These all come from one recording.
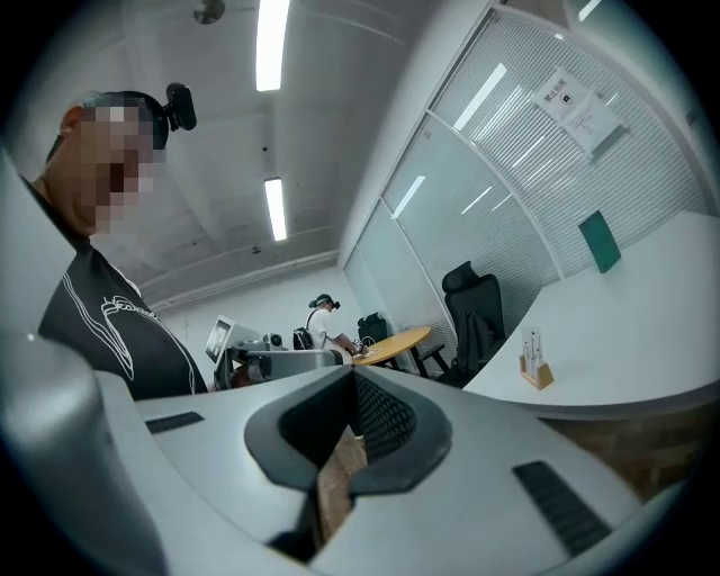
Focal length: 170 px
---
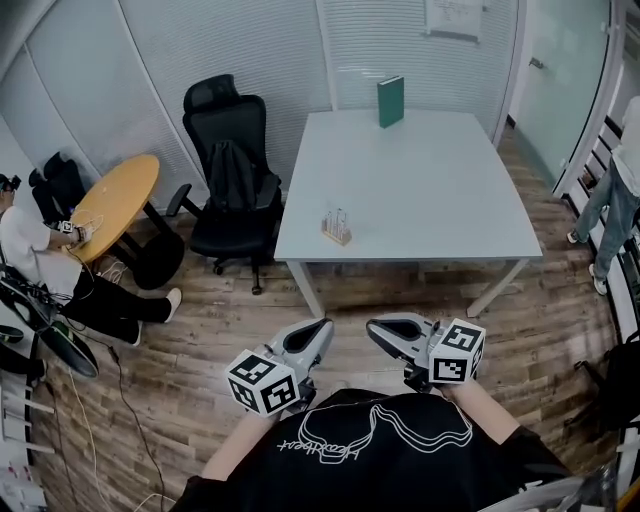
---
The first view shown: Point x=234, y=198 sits 2.4 m from the camera.
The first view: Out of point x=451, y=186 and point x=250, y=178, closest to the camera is point x=451, y=186.
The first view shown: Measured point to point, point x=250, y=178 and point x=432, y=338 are 3.6 m apart.
